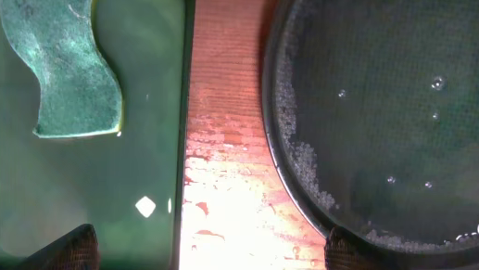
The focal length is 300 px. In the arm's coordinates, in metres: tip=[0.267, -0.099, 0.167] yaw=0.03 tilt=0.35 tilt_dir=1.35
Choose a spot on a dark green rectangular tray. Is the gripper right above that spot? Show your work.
Dark green rectangular tray: at (145, 108)
Spot straight below the gripper: (194, 150)
Offset right in the image ≈ -0.042 m
Offset up in the image ≈ 0.036 m
Image right, in the arm's axes = (cos(yaw), sin(yaw)) = (cos(0.03), sin(0.03)) = (1.000, 0.030)
Image up, in the arm's axes = (-sin(yaw), cos(yaw)) = (-0.030, 1.000)
Move = offset right × image right + offset up × image up = -0.042 × (1.000, 0.030) + 0.036 × (-0.030, 1.000) = (-0.043, 0.035) m
Goal = tip + move = (0.267, -0.099) + (-0.043, 0.035) = (0.224, -0.064) m
Distance to move = √((-0.043)² + 0.035²) = 0.055 m
Lined up (within 0.02 m)? 0.055 ≥ 0.02, so no
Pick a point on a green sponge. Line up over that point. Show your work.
Green sponge: at (72, 61)
Spot straight below the gripper: (194, 150)
Offset right in the image ≈ -0.093 m
Offset up in the image ≈ 0.072 m
Image right, in the arm's axes = (cos(yaw), sin(yaw)) = (cos(0.03), sin(0.03)) = (1.000, 0.030)
Image up, in the arm's axes = (-sin(yaw), cos(yaw)) = (-0.030, 1.000)
Move = offset right × image right + offset up × image up = -0.093 × (1.000, 0.030) + 0.072 × (-0.030, 1.000) = (-0.095, 0.069) m
Goal = tip + move = (0.267, -0.099) + (-0.095, 0.069) = (0.172, -0.030) m
Distance to move = √((-0.095)² + 0.069²) = 0.117 m
Lined up before the move (within 0.02 m)? 0.117 ≥ 0.02, so no
